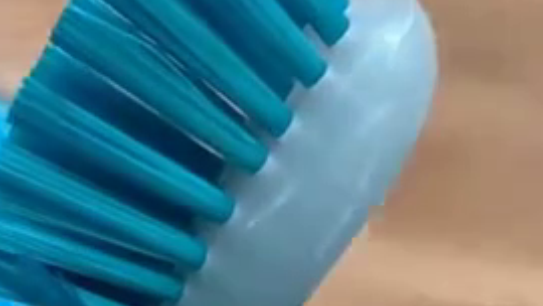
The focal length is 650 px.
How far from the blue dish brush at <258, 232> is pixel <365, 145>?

approximately 15 millimeters

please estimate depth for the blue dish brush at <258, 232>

approximately 76 millimeters

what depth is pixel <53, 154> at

approximately 70 millimeters

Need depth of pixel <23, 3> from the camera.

approximately 190 millimeters

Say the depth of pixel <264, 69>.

approximately 75 millimeters

